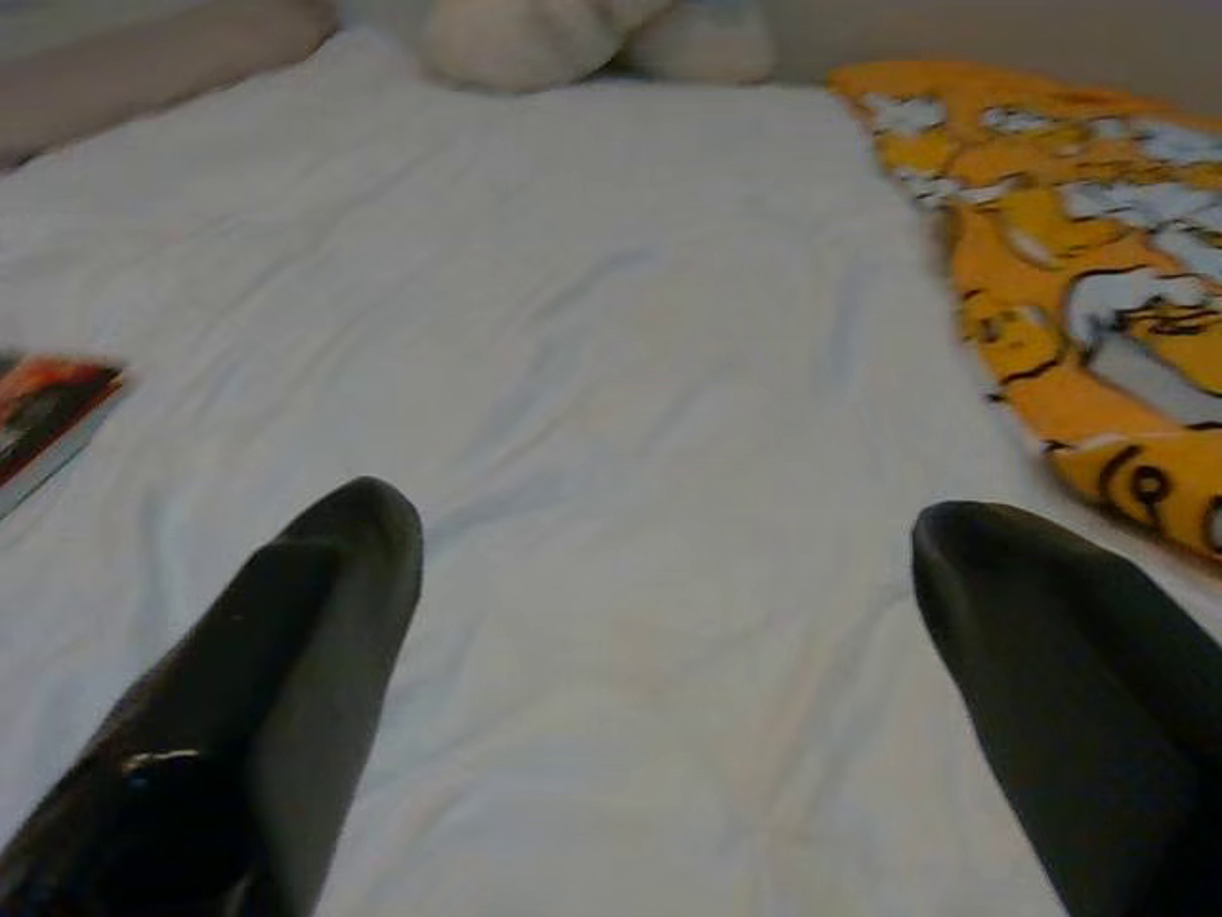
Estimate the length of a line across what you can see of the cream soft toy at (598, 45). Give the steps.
Actual size ≈ 45.3 cm
Opposite edges: (422, 45), (772, 45)
Size in pixels = 772 − 422 = 350 px
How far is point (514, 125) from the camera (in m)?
0.80
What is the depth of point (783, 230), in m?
0.61
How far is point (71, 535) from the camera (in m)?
0.31
